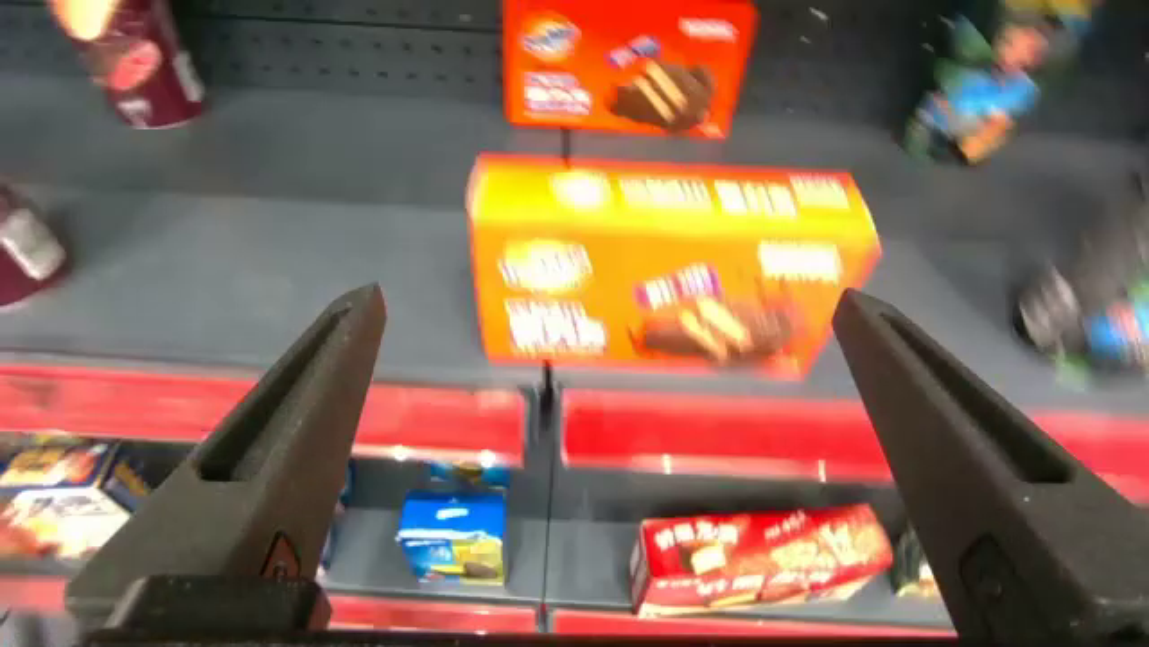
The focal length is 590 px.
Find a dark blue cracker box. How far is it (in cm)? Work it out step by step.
Pixel: (453, 523)
Edge pixels: (397, 536), (501, 539)
Apparent size = √((501 − 397)² + (539 − 536)²) = 104 px
True size ≈ 9.9 cm
Distance from the camera = focal length × true size ÷ apparent size = 590 × 9.9 ÷ 104 = 56.2 cm
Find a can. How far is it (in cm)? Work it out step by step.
Pixel: (121, 29)
Edge pixels: (89, 75), (175, 32)
Apparent size = √((175 − 89)² + (75 − 32)²) = 96 px
True size ≈ 6.6 cm
Distance from the camera = focal length × true size ÷ apparent size = 590 × 6.6 ÷ 96 = 40.6 cm
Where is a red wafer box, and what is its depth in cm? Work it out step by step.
Pixel: (715, 563)
Edge pixels: (630, 569), (891, 549)
Apparent size = √((891 − 630)² + (569 − 549)²) = 262 px
True size ≈ 26.2 cm
Distance from the camera = focal length × true size ÷ apparent size = 590 × 26.2 ÷ 262 = 59.0 cm
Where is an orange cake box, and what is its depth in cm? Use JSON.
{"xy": [656, 263], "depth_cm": 27.5}
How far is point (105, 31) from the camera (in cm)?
39.8
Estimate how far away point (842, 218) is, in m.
0.264
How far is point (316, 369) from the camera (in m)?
0.096
